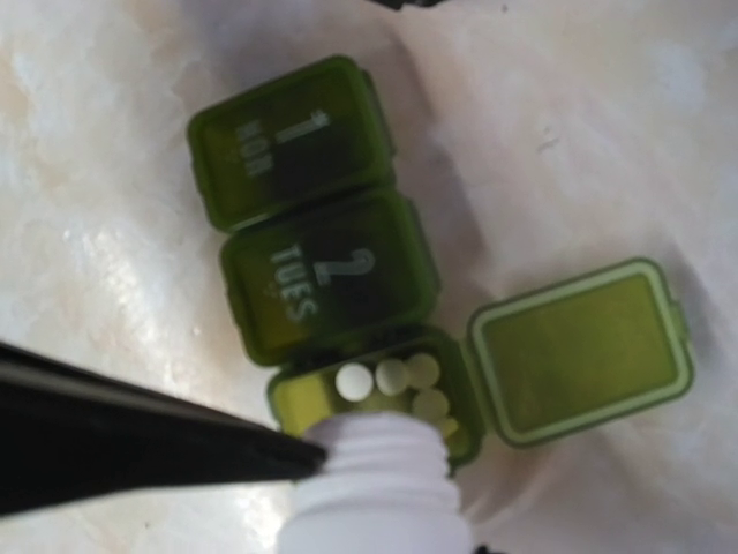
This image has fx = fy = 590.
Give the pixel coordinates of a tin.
tin not found
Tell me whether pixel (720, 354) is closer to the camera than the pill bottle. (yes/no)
no
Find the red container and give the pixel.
not in the image
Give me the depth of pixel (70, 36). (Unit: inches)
6.3
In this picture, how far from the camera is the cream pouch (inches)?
cream pouch not found
